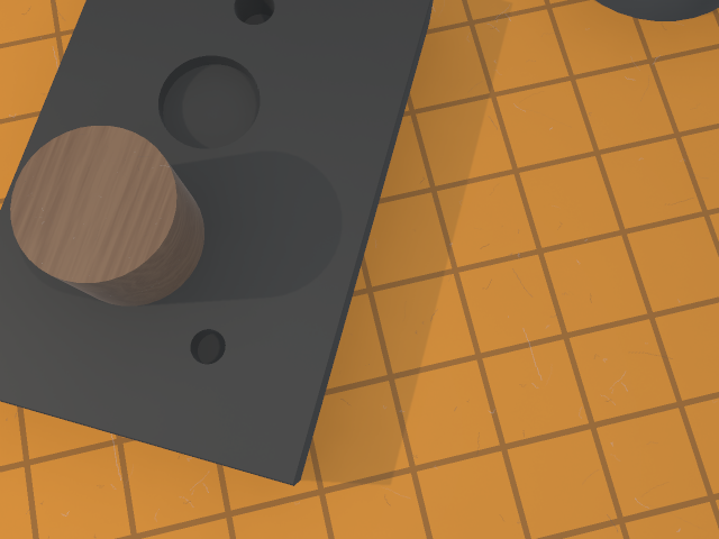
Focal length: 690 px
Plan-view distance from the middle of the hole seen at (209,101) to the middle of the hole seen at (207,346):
9.5 cm
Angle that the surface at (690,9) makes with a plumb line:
0 degrees
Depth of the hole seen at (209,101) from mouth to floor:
0.7 cm
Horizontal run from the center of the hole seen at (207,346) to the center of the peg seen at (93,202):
5.0 cm
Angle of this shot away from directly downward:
13 degrees
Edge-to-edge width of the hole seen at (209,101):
3.9 cm
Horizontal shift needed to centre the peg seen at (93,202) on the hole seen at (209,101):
6.0 cm
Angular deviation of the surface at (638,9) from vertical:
0 degrees
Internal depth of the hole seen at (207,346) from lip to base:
1.2 cm
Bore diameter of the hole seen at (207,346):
1.3 cm
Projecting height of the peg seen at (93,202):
4.0 cm
